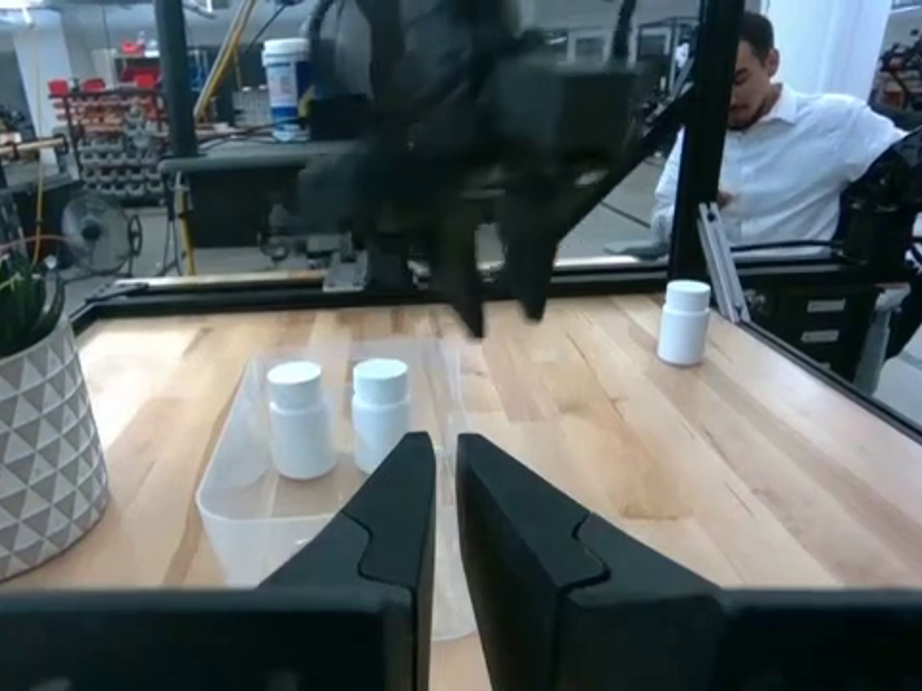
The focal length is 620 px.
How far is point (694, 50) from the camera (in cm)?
66.2
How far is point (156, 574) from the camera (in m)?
0.362
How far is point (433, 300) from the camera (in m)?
0.752
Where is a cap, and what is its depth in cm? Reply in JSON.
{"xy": [379, 375], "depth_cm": 40.9}
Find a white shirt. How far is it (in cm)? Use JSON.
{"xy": [815, 142], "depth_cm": 112.6}
